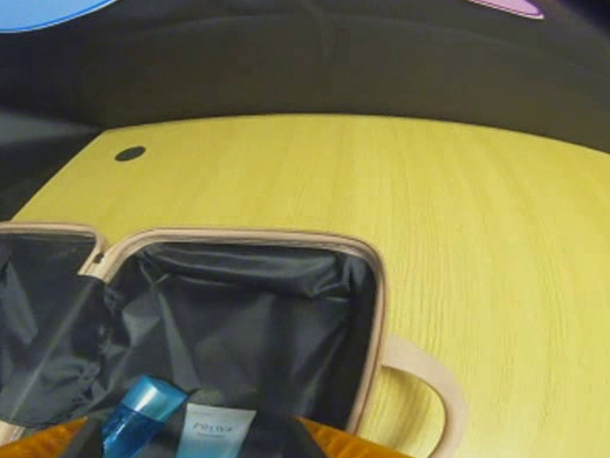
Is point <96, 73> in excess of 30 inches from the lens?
no
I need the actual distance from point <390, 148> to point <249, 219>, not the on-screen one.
9.7 inches
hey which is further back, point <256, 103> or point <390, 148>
point <256, 103>
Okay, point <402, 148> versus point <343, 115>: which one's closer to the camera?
point <402, 148>
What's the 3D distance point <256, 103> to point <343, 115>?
5.9 inches
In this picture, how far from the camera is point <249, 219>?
17.1 inches
